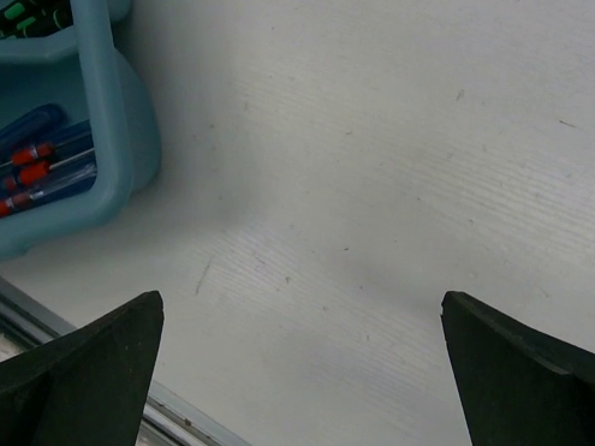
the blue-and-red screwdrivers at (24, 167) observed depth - 0.370 meters
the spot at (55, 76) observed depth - 0.344 meters
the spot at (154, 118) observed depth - 0.345 meters
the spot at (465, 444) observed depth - 0.276 meters
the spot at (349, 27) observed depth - 0.312 meters
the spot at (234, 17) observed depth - 0.340 meters
